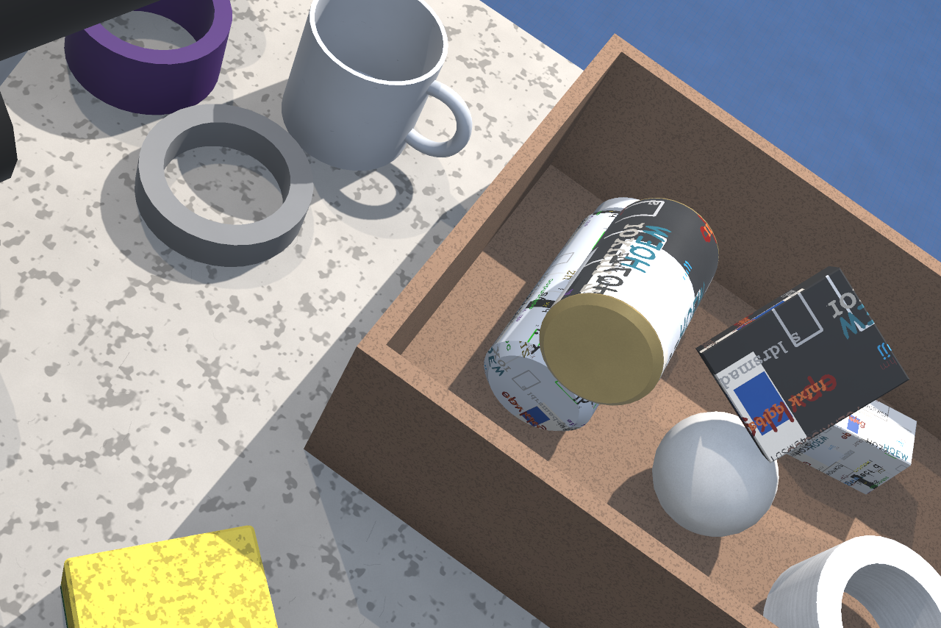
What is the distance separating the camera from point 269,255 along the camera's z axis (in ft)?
2.406

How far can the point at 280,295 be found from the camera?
2.386ft

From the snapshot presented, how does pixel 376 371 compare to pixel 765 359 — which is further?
pixel 765 359

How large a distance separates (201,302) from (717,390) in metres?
0.336

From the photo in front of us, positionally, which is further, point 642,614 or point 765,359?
point 765,359

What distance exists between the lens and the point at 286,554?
0.647 meters

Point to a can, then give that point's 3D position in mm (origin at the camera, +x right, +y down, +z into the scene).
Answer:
(630, 302), at (79, -6, 597)

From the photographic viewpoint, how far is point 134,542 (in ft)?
2.046

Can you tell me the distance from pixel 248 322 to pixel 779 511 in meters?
0.349

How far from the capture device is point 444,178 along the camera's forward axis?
0.816 metres

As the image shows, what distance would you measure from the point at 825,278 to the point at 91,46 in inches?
17.57

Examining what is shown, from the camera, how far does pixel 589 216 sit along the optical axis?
30.37 inches

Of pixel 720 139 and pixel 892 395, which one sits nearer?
pixel 720 139

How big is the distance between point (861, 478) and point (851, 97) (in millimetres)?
1473

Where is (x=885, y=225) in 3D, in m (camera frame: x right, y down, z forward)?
(0.258, -0.055, 0.755)

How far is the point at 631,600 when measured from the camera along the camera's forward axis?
2.010ft

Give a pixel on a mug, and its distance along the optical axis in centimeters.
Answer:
[359, 104], 73.9 centimeters

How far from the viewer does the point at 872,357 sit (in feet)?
2.154

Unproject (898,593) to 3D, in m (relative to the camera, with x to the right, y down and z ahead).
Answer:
(0.249, 0.162, 0.707)
